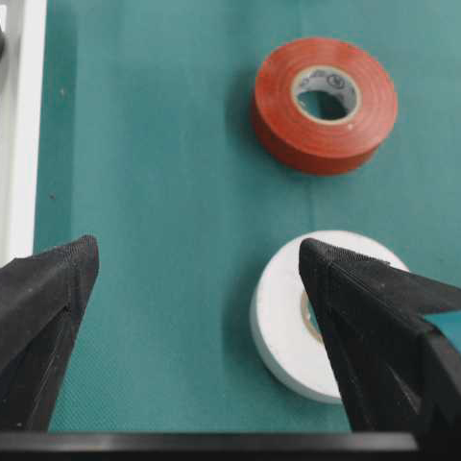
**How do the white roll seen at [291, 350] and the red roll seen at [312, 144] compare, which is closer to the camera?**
The white roll.

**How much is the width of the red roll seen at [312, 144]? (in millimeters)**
72mm.

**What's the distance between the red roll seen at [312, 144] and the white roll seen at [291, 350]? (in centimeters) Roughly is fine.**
10cm.

